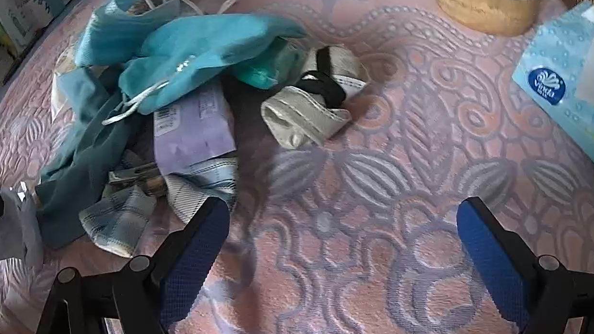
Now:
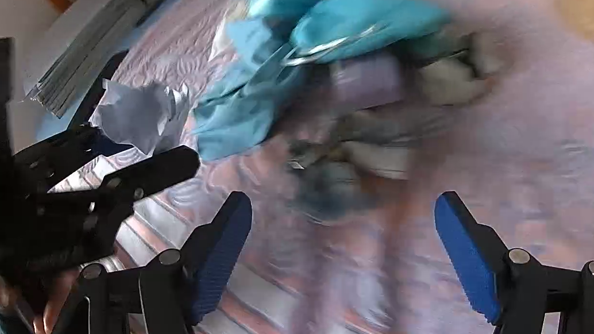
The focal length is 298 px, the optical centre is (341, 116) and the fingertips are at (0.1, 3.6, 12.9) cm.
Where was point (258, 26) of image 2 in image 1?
[83, 77]
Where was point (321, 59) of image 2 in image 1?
[138, 111]
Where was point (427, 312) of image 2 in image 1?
out of view
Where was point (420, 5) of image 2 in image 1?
[251, 22]
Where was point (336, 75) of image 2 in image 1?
[155, 129]
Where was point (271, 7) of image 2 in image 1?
[92, 53]
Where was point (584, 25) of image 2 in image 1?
[473, 16]
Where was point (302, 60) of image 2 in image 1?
[122, 115]
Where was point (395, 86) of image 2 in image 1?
[221, 133]
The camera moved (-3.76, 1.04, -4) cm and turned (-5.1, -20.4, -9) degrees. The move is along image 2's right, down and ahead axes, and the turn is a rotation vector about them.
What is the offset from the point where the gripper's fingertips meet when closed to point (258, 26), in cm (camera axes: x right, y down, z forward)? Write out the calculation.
In image 1: (83, 77)
Lens distortion: too large to triangulate
Depth ≈ 21.9 cm
Right of the camera ≈ -6.5 cm
Down from the camera ≈ -7.1 cm
Offset = (right, down, depth) − fingertips = (-6.5, -7.1, 21.9) − (0.1, 3.6, 12.9) = (-6.6, -10.7, 9.0) cm
Would the fingertips close on that exact spot? no
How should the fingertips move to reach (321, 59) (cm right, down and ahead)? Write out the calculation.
In image 1: (138, 111)
Lens distortion: too large to triangulate
Depth ≈ 19.1 cm
Right of the camera = (x − centre x) × depth ÷ focal length = (321 − 341) × 19.1 ÷ 298 = -1.3 cm
Down from the camera = (y − centre y) × depth ÷ focal length = (59 − 116) × 19.1 ÷ 298 = -3.7 cm
Offset = (right, down, depth) − fingertips = (-1.3, -3.7, 19.1) − (0.1, 3.6, 12.9) = (-1.4, -7.3, 6.2) cm
Would the fingertips close on that exact spot? no
